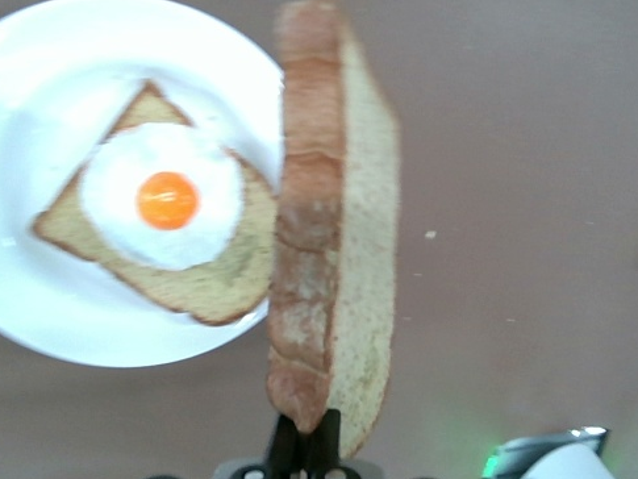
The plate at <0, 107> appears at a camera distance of 28.0 centimeters.
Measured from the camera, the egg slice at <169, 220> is 31.5 centimeters away.
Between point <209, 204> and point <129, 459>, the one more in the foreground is point <209, 204>.
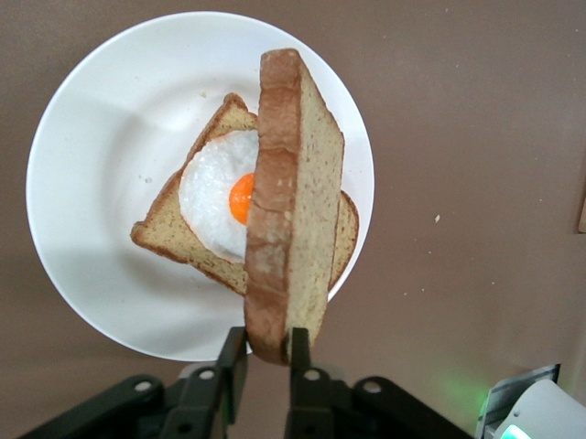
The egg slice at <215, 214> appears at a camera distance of 22.7 centimeters.
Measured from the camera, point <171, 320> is 24.0 centimeters away.
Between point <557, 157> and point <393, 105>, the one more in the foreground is point <393, 105>.
